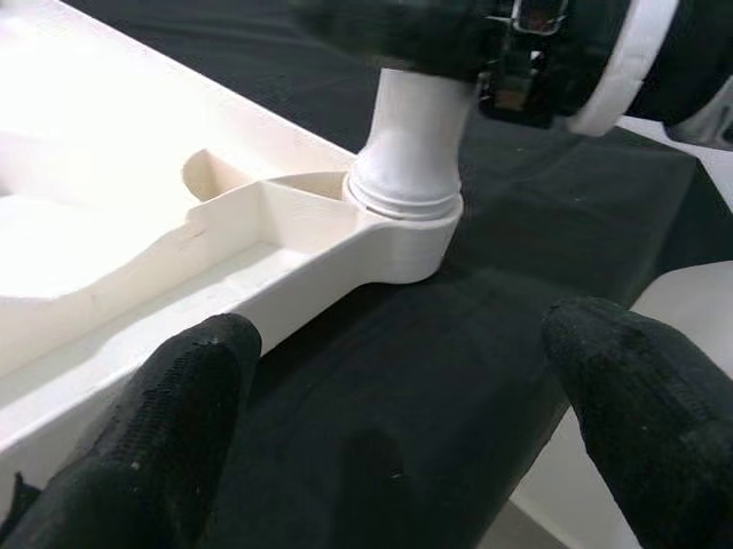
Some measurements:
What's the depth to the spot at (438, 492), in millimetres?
159 millimetres
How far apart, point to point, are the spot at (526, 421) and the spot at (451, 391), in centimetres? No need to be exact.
3 centimetres
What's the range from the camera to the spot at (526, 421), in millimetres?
186 millimetres
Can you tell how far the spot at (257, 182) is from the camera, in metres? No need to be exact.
0.21 metres
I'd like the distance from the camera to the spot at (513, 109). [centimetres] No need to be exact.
15 centimetres
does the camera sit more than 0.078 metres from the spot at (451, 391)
yes
